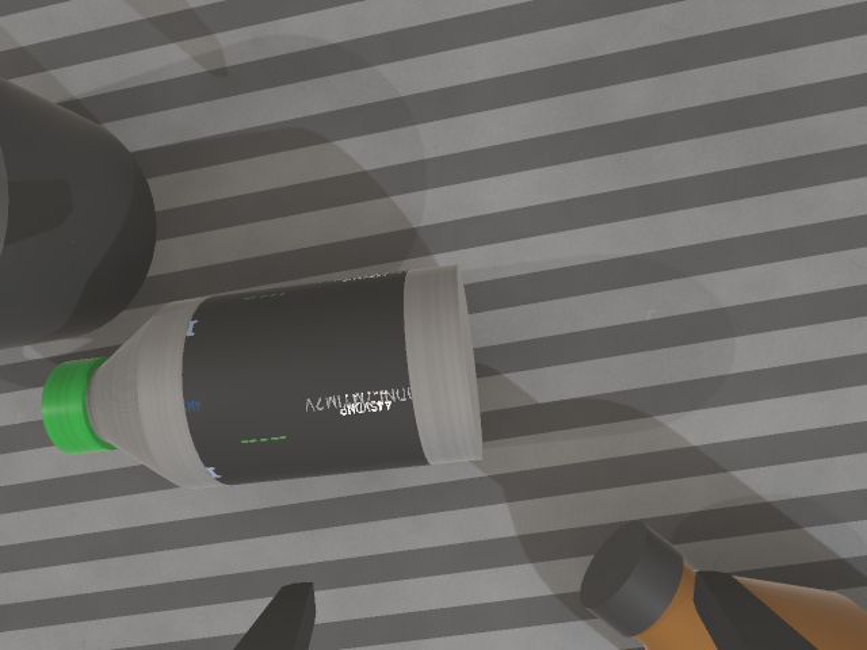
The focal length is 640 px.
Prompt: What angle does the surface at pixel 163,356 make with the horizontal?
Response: 28°.

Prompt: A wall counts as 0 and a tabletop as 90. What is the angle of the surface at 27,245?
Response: 1°.

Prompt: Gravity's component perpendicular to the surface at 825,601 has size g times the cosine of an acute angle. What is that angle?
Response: 88°.

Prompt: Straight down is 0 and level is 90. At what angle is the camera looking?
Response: 6°.

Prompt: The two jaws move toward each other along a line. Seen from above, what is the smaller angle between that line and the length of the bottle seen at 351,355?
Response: 5°.

